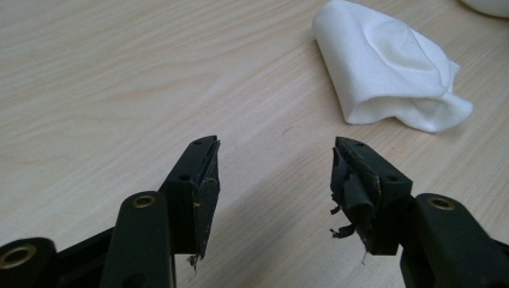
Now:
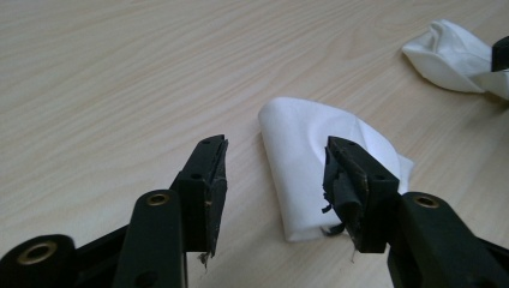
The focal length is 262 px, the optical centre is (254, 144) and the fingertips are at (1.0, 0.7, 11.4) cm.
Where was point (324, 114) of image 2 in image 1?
[378, 18]
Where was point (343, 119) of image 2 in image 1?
[396, 24]
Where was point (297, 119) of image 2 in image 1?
[353, 17]
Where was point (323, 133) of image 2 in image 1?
[378, 31]
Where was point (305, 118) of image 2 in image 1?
[361, 17]
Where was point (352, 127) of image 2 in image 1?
[405, 34]
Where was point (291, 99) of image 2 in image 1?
[345, 2]
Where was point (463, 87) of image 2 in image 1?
[506, 10]
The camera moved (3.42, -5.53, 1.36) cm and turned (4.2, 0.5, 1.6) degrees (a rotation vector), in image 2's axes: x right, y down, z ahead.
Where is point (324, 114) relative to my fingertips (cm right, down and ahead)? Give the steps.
In image 1: (378, 18)
Lens distortion: small
With the camera's turn undone = (378, 18) rotated by (-4.2, -0.5, -1.6) degrees = (368, 38)
Parallax in y = 38 - 114 = -76 px
Pixels from centre = 38 - 144 = -106 px
Depth = (focal length × move down - pixels from centre × move ahead) / parallax = (262 × (-5.53) - (-106) × 1.36) / (-76) = (-1448.86 - (-144.16)) / (-76) = -1304.7 / (-76) = 17.2 cm
Right of the camera = (x - centre x) × depth / focal length = (324 - 254) × 17.2 / 262 = 4.6 cm
Down from the camera = (y - centre y) × depth / focal length = (114 - 144) × 17.2 / 262 = -2.0 cm
Offset = (right, down, depth) - fingertips = (4.6, -2.0, 17.2) - (1.0, 0.7, 11.4) = (3.6, -2.7, 5.8) cm
Between the fingers? no
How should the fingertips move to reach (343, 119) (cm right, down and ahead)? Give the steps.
In image 1: (396, 24)
Lens distortion: small
With the camera's turn undone = (396, 24) rotated by (-4.2, -0.5, -1.6) degrees = (386, 43)
Parallax in y = 43 - 119 = -76 px
Pixels from centre = 43 - 144 = -101 px
Depth = (focal length × move down - pixels from centre × move ahead) / parallax = (262 × (-5.53) - (-101) × 1.36) / (-76) = (-1448.86 - (-137.36)) / (-76) = -1311.5 / (-76) = 17.3 cm
Right of the camera = (x - centre x) × depth / focal length = (343 - 254) × 17.3 / 262 = 5.9 cm
Down from the camera = (y - centre y) × depth / focal length = (119 - 144) × 17.3 / 262 = -1.7 cm
Offset = (right, down, depth) - fingertips = (5.9, -1.7, 17.3) - (1.0, 0.7, 11.4) = (4.9, -2.4, 5.9) cm
Between the fingers? no
